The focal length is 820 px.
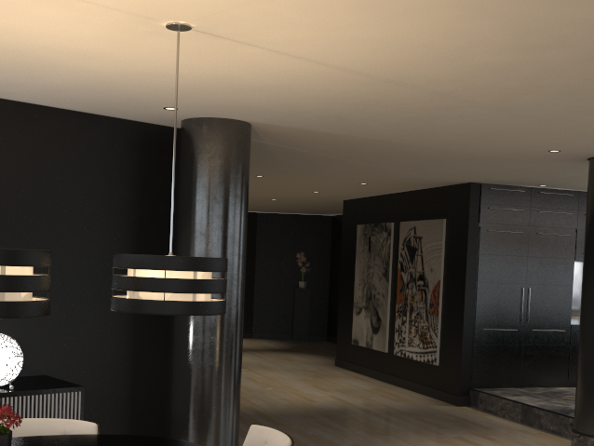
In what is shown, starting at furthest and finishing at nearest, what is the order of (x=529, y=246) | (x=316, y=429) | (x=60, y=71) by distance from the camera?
(x=529, y=246) > (x=316, y=429) > (x=60, y=71)

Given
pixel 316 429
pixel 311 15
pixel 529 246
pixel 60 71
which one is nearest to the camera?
pixel 311 15

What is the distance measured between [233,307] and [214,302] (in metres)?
2.63

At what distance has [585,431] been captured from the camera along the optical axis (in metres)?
7.48

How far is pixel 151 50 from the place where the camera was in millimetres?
4329

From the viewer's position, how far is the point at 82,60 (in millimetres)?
4593

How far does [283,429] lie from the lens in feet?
26.5

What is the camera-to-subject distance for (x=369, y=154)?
7984mm

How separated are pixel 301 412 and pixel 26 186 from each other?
445 centimetres

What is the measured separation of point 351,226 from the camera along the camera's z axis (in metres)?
13.3

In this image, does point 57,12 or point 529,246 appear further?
point 529,246

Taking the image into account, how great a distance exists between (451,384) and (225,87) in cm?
624

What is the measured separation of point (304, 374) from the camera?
12227 millimetres

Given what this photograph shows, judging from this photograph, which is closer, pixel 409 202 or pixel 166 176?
pixel 166 176

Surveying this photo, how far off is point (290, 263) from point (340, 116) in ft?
38.9

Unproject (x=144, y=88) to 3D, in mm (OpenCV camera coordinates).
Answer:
(-972, -850, 5290)

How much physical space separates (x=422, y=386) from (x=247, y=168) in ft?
18.1

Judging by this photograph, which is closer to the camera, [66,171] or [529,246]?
[66,171]

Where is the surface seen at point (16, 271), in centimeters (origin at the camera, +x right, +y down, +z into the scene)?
(-108, 18, 310)

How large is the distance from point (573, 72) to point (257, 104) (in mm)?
2095

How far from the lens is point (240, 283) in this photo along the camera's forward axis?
6.35 m

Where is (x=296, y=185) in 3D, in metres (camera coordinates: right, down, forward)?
(-0.01, -0.51, 11.44)

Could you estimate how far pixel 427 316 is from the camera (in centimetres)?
1080
